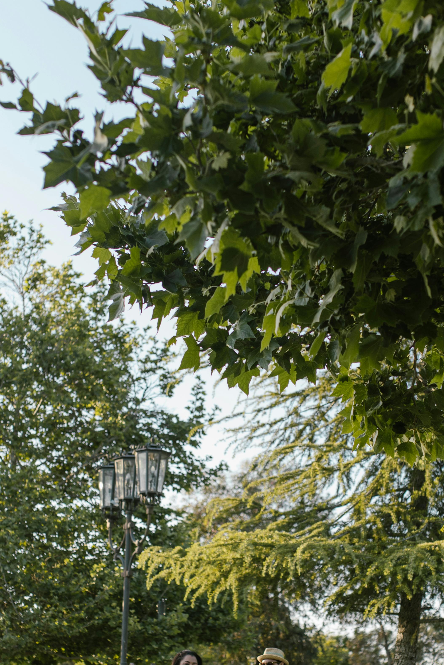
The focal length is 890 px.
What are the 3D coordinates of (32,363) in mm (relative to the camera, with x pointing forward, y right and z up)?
(23864, -5054, -848)

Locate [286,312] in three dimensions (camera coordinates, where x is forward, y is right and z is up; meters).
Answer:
(3.67, 0.26, 0.08)

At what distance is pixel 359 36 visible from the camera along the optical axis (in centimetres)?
325

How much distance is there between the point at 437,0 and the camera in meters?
2.61

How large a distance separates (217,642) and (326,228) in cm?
2330

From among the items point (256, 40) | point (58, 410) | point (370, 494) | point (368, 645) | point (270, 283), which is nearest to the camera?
point (256, 40)

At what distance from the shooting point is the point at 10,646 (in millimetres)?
20933

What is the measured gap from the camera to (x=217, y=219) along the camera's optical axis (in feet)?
9.77

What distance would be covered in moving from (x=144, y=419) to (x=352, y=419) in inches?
826

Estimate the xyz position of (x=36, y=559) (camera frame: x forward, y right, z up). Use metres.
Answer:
(21.33, -4.49, -5.51)

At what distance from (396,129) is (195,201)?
0.66 meters

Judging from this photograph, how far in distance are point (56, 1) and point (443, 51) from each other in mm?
1197

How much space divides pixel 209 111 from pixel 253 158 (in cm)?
19

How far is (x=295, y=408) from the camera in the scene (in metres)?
17.8

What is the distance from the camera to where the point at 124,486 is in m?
14.8

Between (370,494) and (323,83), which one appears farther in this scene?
(370,494)

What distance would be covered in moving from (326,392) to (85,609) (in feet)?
29.0

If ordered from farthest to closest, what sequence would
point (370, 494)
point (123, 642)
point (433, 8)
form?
1. point (370, 494)
2. point (123, 642)
3. point (433, 8)

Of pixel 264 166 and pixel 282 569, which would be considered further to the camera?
pixel 282 569

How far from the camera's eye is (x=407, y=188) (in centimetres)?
278

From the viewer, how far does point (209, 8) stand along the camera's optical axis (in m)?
2.93

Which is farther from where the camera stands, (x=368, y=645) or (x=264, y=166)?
(x=368, y=645)

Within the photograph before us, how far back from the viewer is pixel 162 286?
3839mm
